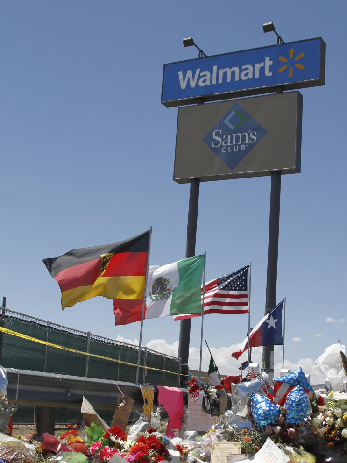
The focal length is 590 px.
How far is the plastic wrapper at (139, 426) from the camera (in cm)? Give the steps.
Edges: (146, 420), (127, 441)
Real span ≈ 35.3 cm
Apparent span = √((146 − 127)² + (441 − 420)²) = 28 px
Depth = focal length × real span ÷ apparent span = 590 × 35.3 ÷ 28 = 743.8 cm
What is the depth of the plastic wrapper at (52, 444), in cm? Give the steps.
Edges: (41, 433), (71, 451)
Real span ≈ 35.2 cm
Apparent span = √((71 − 41)² + (451 − 433)²) = 35 px
Depth = focal length × real span ÷ apparent span = 590 × 35.2 ÷ 35 = 593.4 cm
